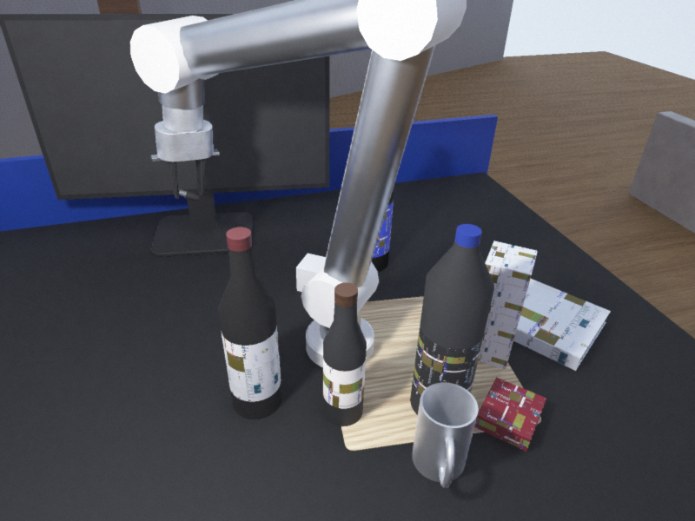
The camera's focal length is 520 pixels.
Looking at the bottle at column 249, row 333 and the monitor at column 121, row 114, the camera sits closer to the bottle.
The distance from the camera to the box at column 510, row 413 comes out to 75.1 centimeters.
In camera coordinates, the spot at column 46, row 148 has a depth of 103.3 centimeters.
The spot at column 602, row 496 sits 67.8 centimeters from the camera.
